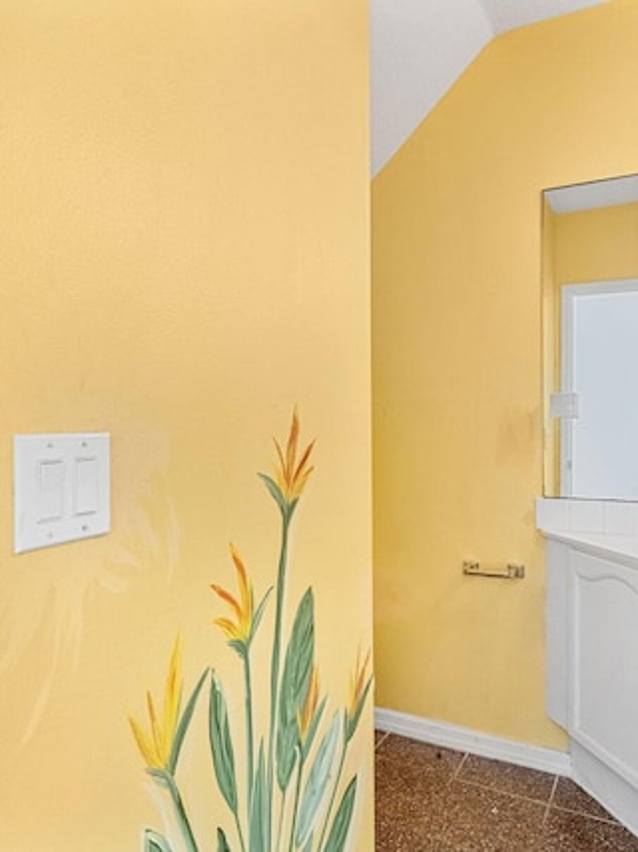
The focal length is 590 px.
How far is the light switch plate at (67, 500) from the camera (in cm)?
60.1
